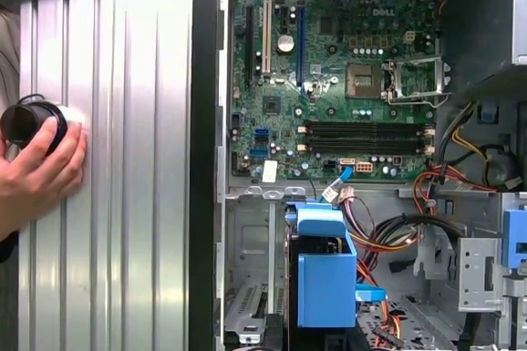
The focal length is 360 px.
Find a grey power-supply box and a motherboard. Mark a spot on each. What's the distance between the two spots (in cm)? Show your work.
Grey power-supply box: at (513, 19), depth: about 29.2 cm
Motherboard: at (335, 60), depth: about 43.3 cm
Difference across the image: about 13.1 cm
Depth difference = 43.3 - 29.2 = 14.1 cm
Straight-line distance = sqrt(difference across the image^2 + depth difference^2) = sqrt(13.1^2 + 14.1^2) = 19.2 cm
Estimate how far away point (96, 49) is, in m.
0.456
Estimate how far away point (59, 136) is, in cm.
42.1
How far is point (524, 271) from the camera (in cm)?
28.9
